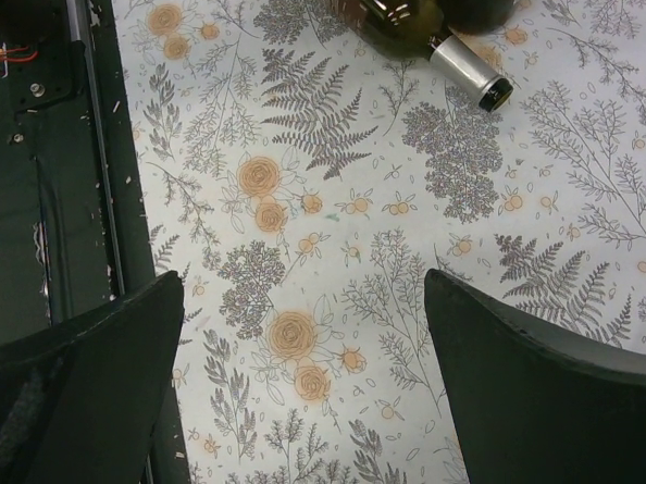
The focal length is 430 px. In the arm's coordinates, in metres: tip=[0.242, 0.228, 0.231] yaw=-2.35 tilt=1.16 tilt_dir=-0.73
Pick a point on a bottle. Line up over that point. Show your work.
Bottle: at (390, 2)
Where the gripper would land: (331, 324)
Error right in the image ≈ 0.059 m
Error up in the image ≈ 0.261 m
Image right, in the arm's axes = (cos(yaw), sin(yaw)) = (cos(-2.35), sin(-2.35)) = (-0.703, -0.711)
Image up, in the arm's axes = (-sin(yaw), cos(yaw)) = (0.711, -0.703)
Move = error right × image right + error up × image up = 0.059 × (-0.703, -0.711) + 0.261 × (0.711, -0.703) = (0.144, -0.225) m
Goal = tip + move = (0.242, 0.228) + (0.144, -0.225) = (0.386, 0.003) m
Length of the move = √(0.144² + (-0.225)²) = 0.267 m
Lined up before moving (within 0.02 m)? 0.267 ≥ 0.02, so no
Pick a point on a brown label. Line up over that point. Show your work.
Brown label: at (342, 2)
Where the gripper would land: (331, 324)
Error right in the image ≈ 0.017 m
Error up in the image ≈ 0.281 m
Image right, in the arm's axes = (cos(yaw), sin(yaw)) = (cos(-2.35), sin(-2.35)) = (-0.703, -0.711)
Image up, in the arm's axes = (-sin(yaw), cos(yaw)) = (0.711, -0.703)
Move = error right × image right + error up × image up = 0.017 × (-0.703, -0.711) + 0.281 × (0.711, -0.703) = (0.188, -0.210) m
Goal = tip + move = (0.242, 0.228) + (0.188, -0.210) = (0.430, 0.018) m
Length of the move = √(0.188² + (-0.210)²) = 0.282 m
Lined up before moving (within 0.02 m)? 0.282 ≥ 0.02, so no
